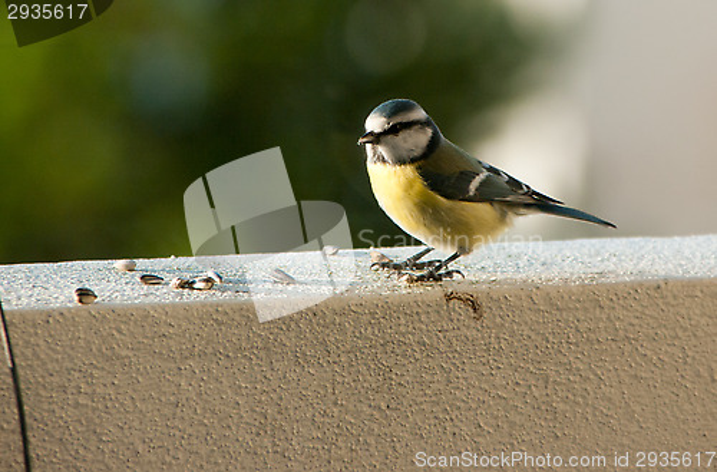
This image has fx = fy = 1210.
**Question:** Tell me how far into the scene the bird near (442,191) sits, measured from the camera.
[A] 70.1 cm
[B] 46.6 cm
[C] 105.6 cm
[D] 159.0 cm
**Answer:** B

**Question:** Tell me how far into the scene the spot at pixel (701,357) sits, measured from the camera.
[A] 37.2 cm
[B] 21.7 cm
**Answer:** A

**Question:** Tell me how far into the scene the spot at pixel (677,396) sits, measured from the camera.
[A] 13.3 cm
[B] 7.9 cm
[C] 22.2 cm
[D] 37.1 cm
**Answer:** D

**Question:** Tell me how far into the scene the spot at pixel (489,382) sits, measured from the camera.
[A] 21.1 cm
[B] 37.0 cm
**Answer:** B

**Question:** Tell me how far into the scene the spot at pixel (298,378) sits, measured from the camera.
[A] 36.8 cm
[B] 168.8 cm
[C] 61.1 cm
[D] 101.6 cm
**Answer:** A

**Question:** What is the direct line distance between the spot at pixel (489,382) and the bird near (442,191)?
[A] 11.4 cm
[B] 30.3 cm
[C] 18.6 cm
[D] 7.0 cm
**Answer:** A

